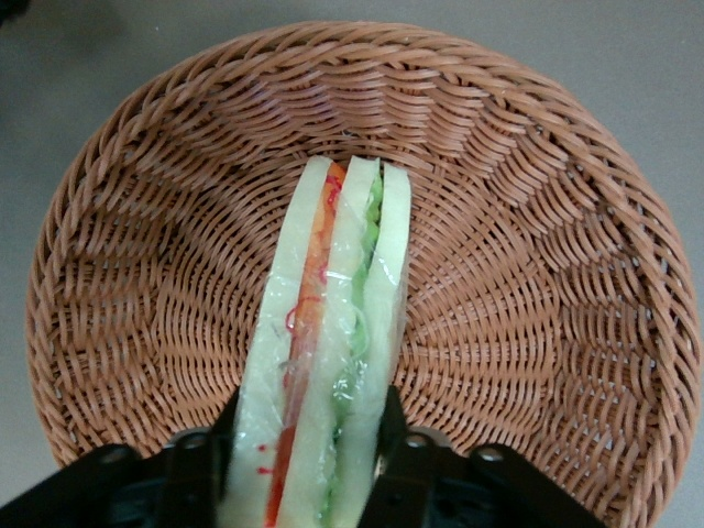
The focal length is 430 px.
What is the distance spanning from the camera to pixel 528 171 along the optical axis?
0.589 feet

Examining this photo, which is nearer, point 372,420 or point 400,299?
point 372,420

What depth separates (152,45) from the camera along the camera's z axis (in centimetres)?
22.1

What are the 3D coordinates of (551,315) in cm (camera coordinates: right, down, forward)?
(9.7, 2.3, 21.0)

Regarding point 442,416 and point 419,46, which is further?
point 442,416

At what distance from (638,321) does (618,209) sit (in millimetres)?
49

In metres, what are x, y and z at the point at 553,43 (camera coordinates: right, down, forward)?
(0.095, -0.108, 0.202)

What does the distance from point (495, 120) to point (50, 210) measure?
0.636ft

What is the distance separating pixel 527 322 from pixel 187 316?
177mm

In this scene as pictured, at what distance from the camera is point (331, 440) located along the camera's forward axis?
13.7cm

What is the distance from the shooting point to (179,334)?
0.233m

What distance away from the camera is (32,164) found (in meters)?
0.237

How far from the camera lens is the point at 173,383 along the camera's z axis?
0.785 feet

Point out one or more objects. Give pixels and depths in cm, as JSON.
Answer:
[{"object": "sandwich", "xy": [330, 363], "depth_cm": 14.3}]

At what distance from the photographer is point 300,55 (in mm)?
164

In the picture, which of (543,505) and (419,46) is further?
(419,46)

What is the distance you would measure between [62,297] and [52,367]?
3.6 cm

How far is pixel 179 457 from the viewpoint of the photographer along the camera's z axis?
10.4cm
